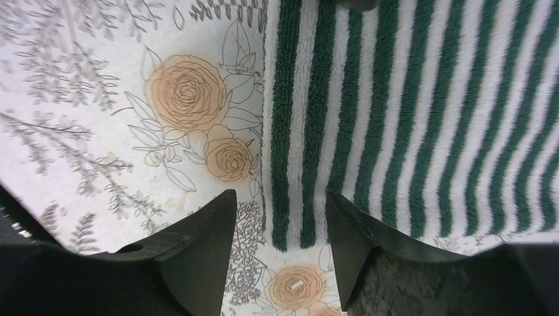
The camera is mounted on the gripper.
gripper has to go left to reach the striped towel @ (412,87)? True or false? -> false
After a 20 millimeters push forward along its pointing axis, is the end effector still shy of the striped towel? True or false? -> true
